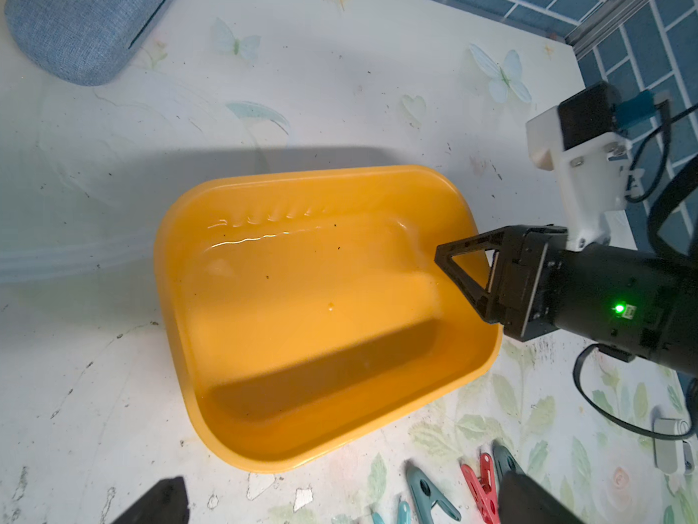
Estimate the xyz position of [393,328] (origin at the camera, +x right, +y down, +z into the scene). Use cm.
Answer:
(4.1, 5.9, 30.5)

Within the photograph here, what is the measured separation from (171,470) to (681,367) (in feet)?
0.973

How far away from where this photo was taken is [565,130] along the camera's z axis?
20.4 centimetres

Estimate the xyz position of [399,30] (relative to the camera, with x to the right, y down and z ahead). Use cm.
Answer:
(5.9, -25.4, 42.0)

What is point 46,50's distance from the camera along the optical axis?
0.219 meters

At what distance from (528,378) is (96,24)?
0.476 meters

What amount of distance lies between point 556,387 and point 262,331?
0.347m

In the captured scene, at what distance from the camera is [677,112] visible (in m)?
0.535

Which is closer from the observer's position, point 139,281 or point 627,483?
point 139,281

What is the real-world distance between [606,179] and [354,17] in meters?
0.314

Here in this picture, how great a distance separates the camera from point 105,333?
0.213m

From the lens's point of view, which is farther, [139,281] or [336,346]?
[336,346]

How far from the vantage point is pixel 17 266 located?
204mm

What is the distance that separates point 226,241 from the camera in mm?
257

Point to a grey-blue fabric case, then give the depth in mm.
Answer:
(92,27), 229 mm

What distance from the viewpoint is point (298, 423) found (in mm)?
235

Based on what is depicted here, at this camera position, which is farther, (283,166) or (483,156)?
(483,156)

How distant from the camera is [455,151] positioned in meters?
0.410
